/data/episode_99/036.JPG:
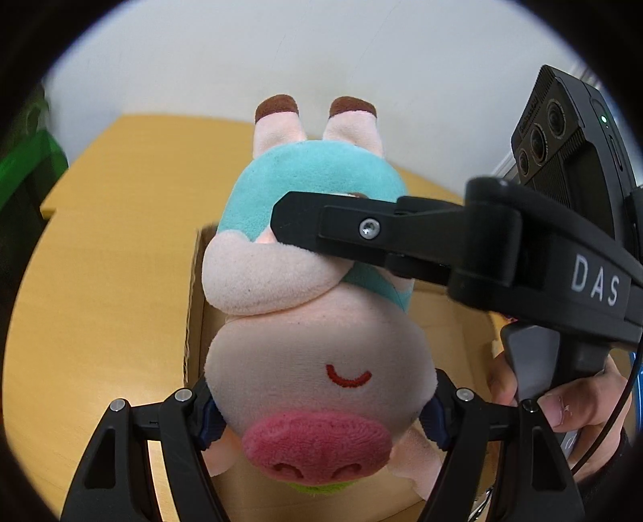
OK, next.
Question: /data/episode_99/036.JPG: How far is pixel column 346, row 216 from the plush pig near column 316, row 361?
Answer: 1.6 inches

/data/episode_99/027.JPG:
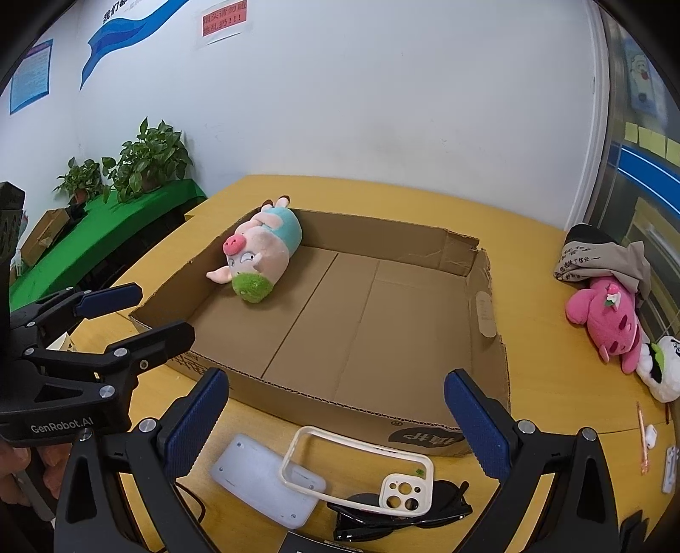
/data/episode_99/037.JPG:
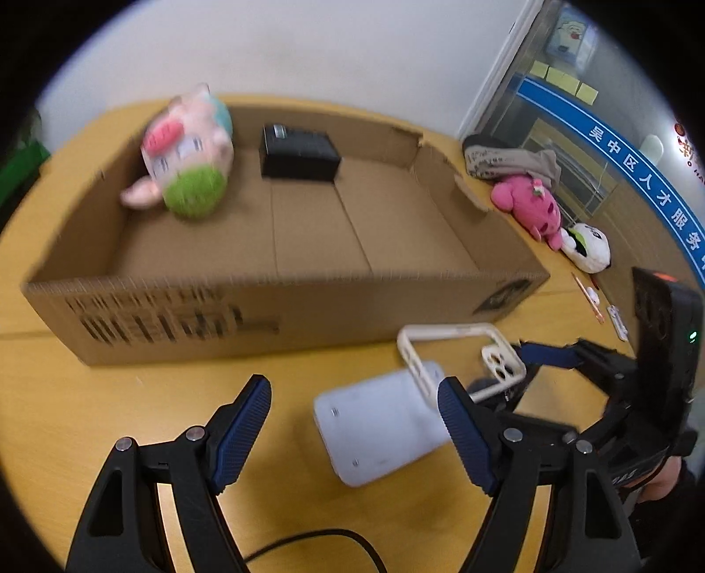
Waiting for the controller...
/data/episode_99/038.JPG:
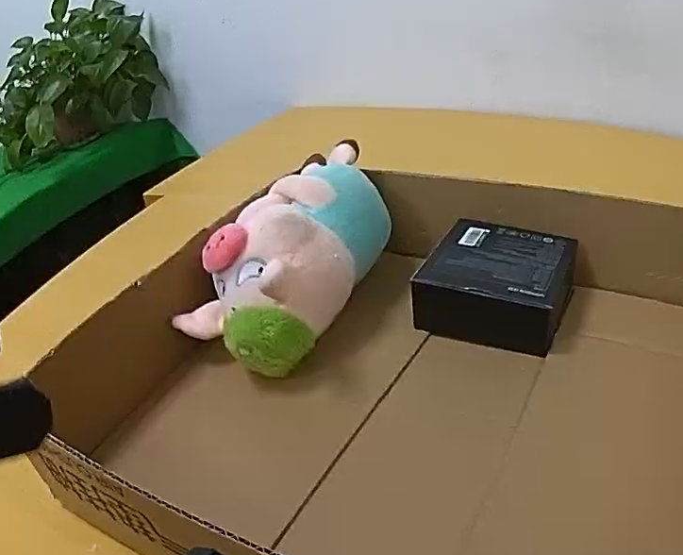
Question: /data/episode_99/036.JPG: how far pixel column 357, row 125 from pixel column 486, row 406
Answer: 5.4 inches

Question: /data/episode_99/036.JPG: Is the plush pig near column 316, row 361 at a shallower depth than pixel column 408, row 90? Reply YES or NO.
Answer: YES

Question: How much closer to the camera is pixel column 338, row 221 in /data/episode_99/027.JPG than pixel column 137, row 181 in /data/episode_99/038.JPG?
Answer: 31.8 inches

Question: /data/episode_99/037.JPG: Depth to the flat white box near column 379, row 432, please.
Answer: 6.3 inches

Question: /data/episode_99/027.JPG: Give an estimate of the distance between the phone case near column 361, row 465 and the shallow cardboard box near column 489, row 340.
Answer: 8.1 inches

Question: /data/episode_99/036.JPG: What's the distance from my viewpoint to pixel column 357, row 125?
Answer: 4.3 inches

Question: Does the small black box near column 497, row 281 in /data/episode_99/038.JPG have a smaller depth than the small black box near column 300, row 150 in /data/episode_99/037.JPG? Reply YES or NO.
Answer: NO

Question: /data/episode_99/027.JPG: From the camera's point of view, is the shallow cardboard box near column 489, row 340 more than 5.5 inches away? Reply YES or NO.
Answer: YES

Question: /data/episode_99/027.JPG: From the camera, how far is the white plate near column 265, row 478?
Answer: 7.7 inches

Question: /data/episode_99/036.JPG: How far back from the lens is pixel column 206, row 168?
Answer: 15.5 inches

